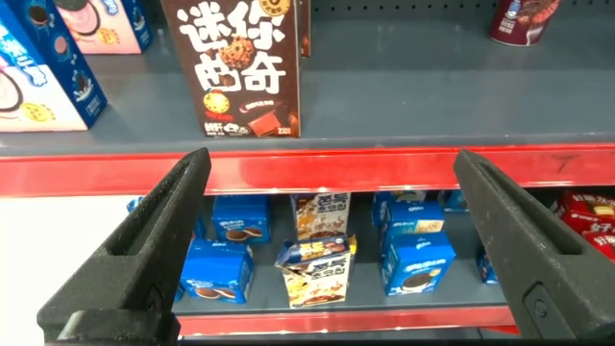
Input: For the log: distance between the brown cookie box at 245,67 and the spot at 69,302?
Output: About 225 millimetres
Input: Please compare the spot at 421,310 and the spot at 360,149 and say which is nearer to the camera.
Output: The spot at 360,149
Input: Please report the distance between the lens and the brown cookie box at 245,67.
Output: About 258 millimetres
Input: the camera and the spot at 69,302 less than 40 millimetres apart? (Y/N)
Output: N
